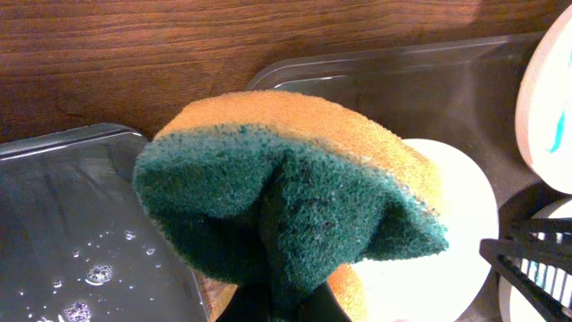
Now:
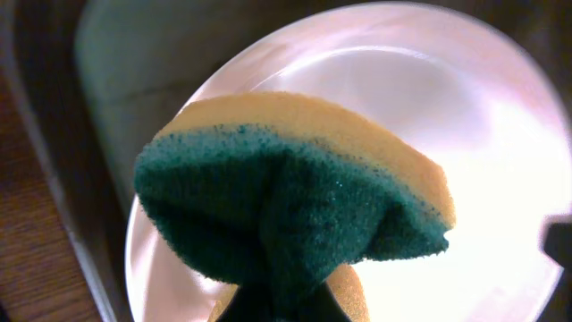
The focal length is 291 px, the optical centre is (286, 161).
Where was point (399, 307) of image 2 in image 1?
[393, 267]
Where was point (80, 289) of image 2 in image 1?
hidden
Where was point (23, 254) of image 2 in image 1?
hidden
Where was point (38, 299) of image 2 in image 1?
hidden
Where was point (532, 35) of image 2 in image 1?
[465, 114]
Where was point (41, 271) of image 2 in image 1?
hidden
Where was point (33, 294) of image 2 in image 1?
hidden
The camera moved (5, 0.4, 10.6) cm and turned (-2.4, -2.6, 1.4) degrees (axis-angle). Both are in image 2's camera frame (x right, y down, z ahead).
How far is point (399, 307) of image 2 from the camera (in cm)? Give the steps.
In image 1: (393, 267)
Lens distortion: small
Corrected for the turn = (393, 267) rotated by (2.4, 2.6, -1.4) degrees = (409, 252)
Disparity in y = 252 - 307 = -55 px
Pixels from centre = 252 - 161 = 91 px
Depth = (focal length * move down - pixels from centre * move ahead) / disparity = (291 * 0.4 - 91 * 10.6) / (-55) = (116.4 - 964.6) / (-55) = -848.2 / (-55) = 15.4 cm
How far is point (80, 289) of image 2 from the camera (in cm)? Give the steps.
In image 1: hidden, so can't triangulate
Depth by eye: about 12.0 cm
